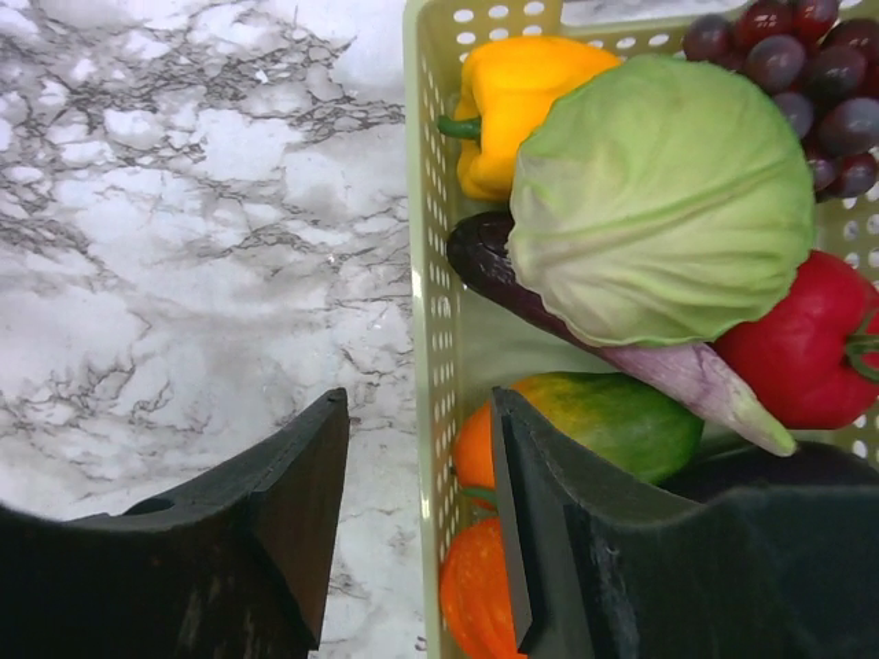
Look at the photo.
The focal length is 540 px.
**Question:** In the approach direction, what's the distance between the fingertips and the orange-green fruit at (642, 431) in cm? No need to be exact.
**Answer:** Approximately 4 centimeters.

**Question:** In the approach direction, what's the distance between the fingertips and the basket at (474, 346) in cm? No need to be exact.
**Answer:** Approximately 10 centimeters.

**Question:** Checking alignment with the orange-green fruit at (642, 431): does the arm go left or right?
**Answer:** Right.

